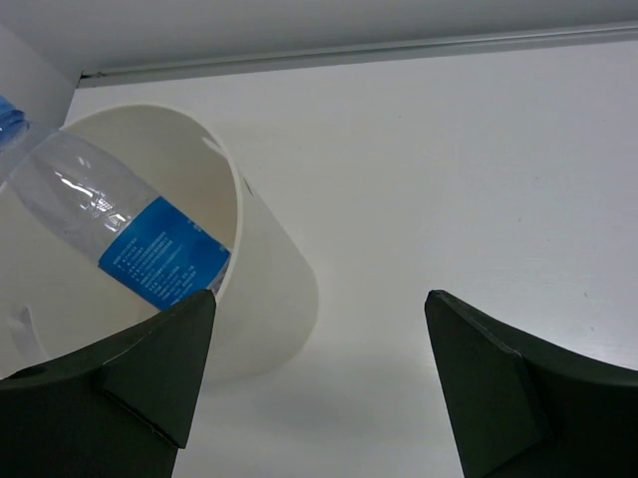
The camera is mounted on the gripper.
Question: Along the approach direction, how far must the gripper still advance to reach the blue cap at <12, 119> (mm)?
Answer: 136 mm

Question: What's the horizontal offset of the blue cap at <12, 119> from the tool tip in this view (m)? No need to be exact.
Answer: left: 0.19 m

